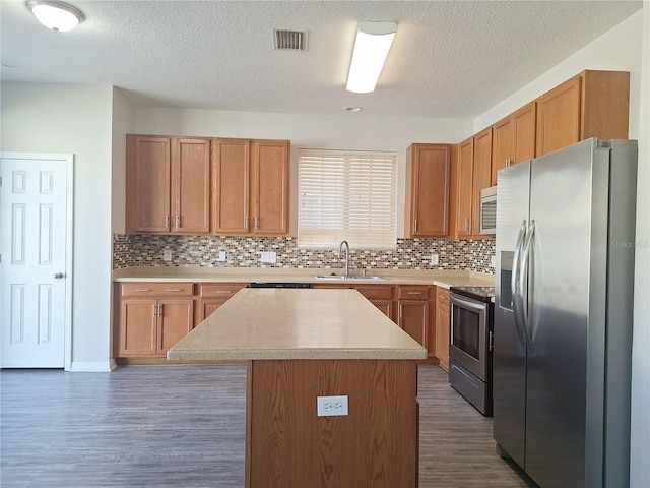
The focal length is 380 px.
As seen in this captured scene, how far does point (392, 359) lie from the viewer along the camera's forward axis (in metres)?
1.41

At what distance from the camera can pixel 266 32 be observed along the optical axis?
2732 mm

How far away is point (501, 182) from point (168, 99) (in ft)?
11.6

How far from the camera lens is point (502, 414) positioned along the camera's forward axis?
2373 millimetres

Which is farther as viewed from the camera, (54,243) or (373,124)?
(373,124)

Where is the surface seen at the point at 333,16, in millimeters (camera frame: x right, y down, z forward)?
(57, -1506, 2520)

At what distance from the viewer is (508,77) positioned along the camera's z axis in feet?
11.3

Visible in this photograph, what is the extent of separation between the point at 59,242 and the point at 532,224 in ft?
13.7

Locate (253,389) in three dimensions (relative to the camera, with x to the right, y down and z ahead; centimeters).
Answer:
(-27, 54, 141)

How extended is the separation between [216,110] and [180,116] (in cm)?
44

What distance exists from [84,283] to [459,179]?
4.14 meters

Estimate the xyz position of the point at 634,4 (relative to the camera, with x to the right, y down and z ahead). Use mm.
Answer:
(1895, -1465, 2326)

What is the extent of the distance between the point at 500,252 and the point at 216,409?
7.91ft

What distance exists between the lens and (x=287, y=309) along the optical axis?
84.2 inches

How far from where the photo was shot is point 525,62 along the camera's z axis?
3129 millimetres

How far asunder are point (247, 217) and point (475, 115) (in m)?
2.99

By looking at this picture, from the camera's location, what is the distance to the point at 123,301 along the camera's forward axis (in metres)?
3.94

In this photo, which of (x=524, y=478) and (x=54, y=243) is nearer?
(x=524, y=478)

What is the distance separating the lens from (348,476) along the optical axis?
56.0 inches

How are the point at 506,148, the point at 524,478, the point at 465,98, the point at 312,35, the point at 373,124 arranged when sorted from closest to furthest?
the point at 524,478
the point at 312,35
the point at 506,148
the point at 465,98
the point at 373,124

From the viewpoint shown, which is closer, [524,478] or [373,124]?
[524,478]

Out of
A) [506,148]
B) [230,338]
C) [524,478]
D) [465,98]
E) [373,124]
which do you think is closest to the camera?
[230,338]

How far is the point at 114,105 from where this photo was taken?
3.86 meters
